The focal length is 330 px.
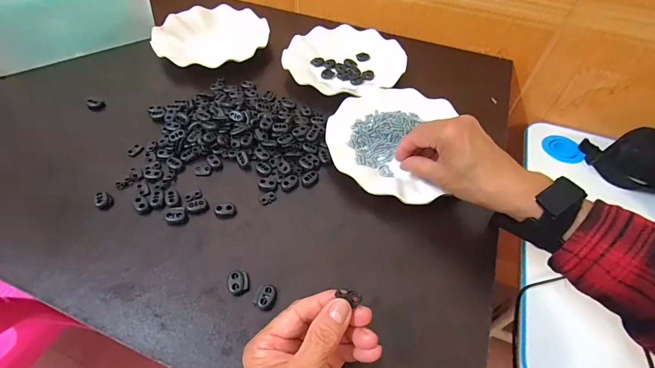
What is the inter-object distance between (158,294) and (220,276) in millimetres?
54

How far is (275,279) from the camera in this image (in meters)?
0.31

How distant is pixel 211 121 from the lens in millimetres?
412

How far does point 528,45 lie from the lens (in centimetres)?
54.8

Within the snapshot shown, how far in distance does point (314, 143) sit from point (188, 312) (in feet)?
0.76

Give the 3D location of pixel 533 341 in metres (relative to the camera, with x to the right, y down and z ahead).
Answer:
(0.244, 0.187, 0.385)

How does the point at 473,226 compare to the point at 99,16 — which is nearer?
the point at 473,226

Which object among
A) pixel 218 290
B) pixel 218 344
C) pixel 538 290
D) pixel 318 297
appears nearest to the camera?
pixel 318 297

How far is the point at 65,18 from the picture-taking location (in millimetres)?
527

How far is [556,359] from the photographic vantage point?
1.223 ft

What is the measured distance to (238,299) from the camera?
295 millimetres

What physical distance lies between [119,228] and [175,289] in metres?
0.10

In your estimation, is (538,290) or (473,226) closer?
(473,226)

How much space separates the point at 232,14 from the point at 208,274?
487 millimetres

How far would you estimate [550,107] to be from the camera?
1.983 feet

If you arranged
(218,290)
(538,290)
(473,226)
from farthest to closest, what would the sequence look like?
(538,290) > (473,226) > (218,290)

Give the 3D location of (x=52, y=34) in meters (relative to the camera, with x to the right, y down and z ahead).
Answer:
(-0.440, -0.239, 0.522)

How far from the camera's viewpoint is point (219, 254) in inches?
12.67

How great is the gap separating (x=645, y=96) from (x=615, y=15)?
0.25 metres

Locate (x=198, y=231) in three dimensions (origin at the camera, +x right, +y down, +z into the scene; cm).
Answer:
(-13.4, 4.9, 33.8)

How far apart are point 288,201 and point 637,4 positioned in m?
0.56

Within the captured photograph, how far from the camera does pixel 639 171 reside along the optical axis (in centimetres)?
53.5
